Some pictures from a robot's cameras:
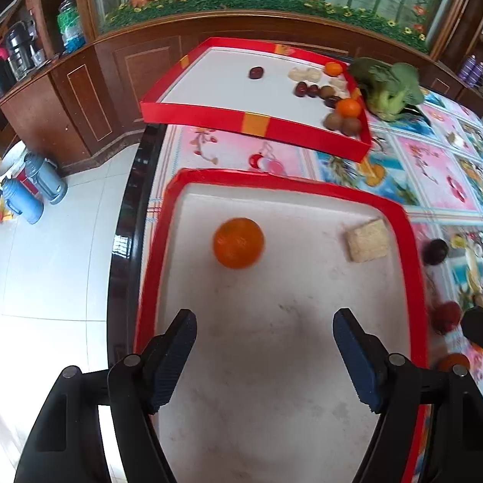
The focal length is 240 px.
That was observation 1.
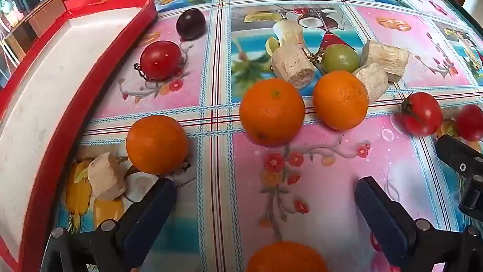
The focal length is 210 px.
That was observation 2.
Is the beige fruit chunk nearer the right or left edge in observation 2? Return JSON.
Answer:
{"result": "left"}
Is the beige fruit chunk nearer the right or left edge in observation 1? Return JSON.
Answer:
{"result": "right"}
